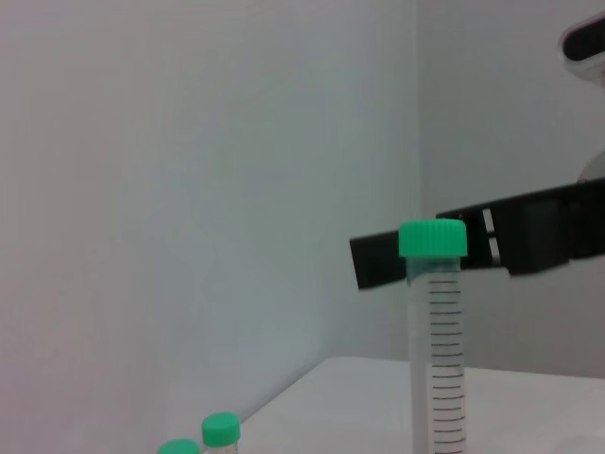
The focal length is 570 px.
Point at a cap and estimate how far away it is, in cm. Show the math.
Position in the image: (221, 426)
Endpoints: (201, 431), (239, 428)
Apparent size = √((239 - 201)² + (431 - 428)²) = 38 px
Actual size ≈ 2.1 cm
Distance = focal length · actual size / apparent size = 570 · 2.1 / 38 = 31.5 cm
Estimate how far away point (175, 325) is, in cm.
49.7
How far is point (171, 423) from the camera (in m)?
0.496
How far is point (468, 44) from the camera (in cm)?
91.9
